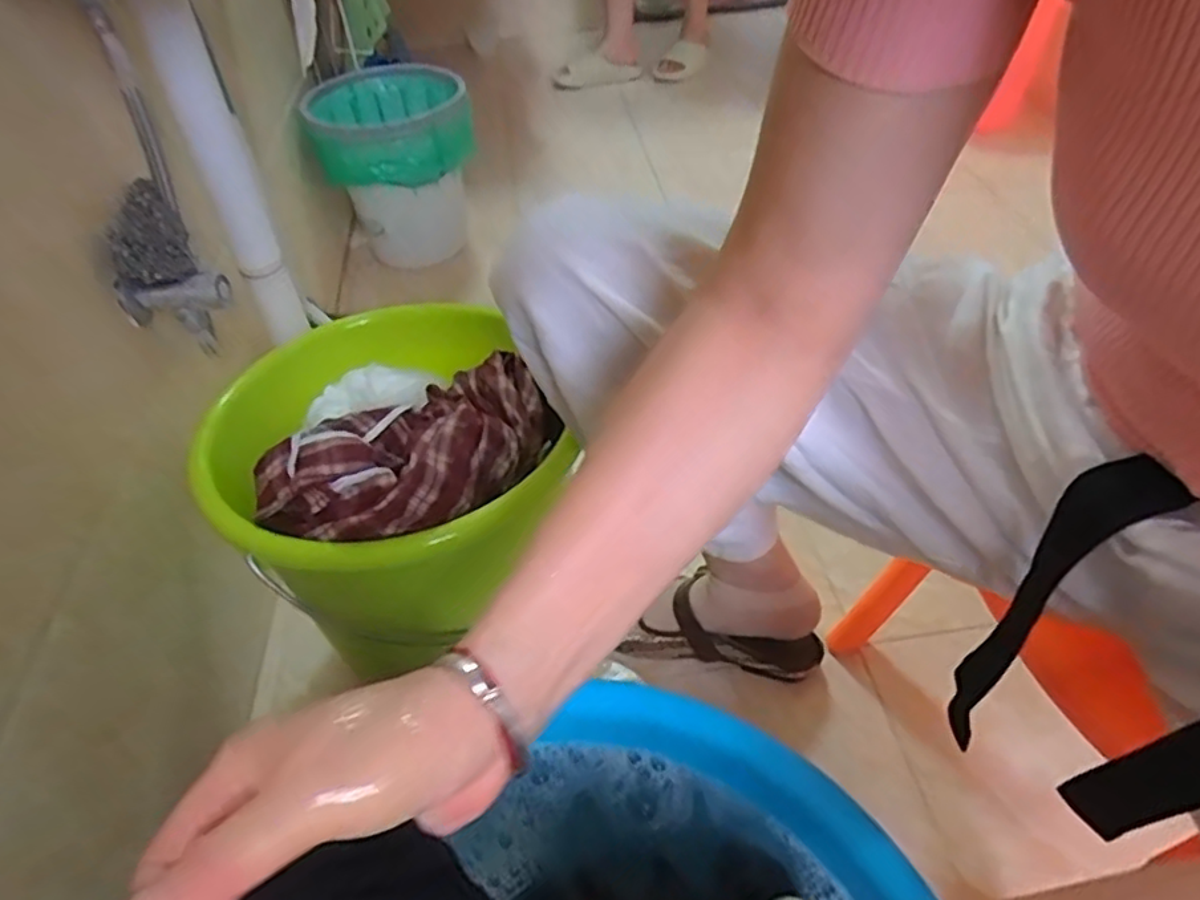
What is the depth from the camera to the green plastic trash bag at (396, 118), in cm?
123.4
